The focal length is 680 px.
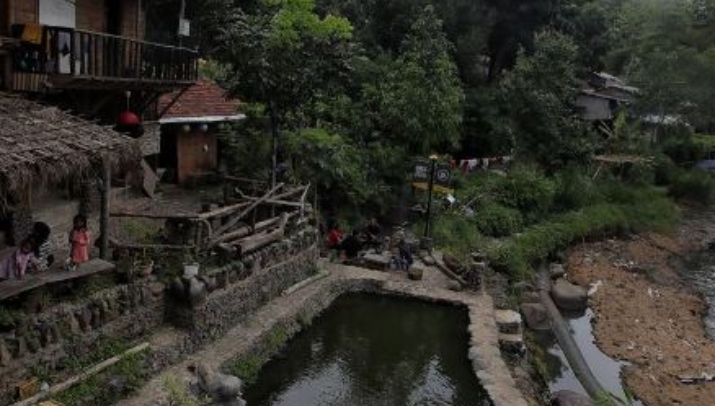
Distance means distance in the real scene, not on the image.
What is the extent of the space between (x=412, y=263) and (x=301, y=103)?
6.57 m

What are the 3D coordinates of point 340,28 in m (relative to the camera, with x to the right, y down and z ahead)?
(-0.76, -7.36, 28.81)

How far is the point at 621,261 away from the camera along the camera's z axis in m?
30.5

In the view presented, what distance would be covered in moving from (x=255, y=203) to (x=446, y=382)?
22.9 ft

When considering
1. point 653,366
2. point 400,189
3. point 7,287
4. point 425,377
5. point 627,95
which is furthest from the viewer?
point 627,95

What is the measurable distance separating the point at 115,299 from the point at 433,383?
7.66 meters

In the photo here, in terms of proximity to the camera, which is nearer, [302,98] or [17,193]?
[17,193]

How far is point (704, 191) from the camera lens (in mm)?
43638

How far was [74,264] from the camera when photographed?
42.3ft

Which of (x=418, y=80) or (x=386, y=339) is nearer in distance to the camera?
(x=386, y=339)

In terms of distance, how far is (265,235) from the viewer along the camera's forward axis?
18336 millimetres

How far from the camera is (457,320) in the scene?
65.4ft

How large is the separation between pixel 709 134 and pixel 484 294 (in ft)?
125

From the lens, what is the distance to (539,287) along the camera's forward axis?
24373mm

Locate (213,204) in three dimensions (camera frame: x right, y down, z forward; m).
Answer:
(-4.26, 0.05, 19.74)

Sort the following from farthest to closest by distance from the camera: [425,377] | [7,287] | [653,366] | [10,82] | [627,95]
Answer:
[627,95]
[653,366]
[425,377]
[10,82]
[7,287]

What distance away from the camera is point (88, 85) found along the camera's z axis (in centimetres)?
1543

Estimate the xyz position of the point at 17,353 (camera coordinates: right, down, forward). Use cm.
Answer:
(-569, 251, 1098)

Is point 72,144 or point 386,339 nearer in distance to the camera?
point 72,144

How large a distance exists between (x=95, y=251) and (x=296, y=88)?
9365mm

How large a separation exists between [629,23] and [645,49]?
1009cm

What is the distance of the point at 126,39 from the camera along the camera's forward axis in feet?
51.7

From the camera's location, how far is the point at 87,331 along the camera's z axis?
12.5 metres
